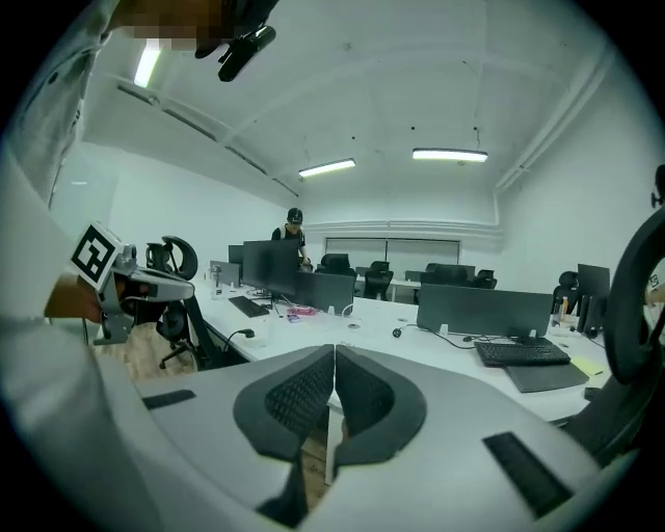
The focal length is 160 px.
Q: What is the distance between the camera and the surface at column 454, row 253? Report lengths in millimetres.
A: 3175 millimetres.
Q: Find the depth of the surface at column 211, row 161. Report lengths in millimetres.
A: 2219 millimetres.
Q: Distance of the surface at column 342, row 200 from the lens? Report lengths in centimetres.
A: 386.4 centimetres.
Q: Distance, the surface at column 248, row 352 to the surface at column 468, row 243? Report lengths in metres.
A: 4.134 metres.
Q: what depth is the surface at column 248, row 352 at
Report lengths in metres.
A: 0.473 metres.
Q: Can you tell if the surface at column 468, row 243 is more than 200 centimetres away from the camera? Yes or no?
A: Yes.
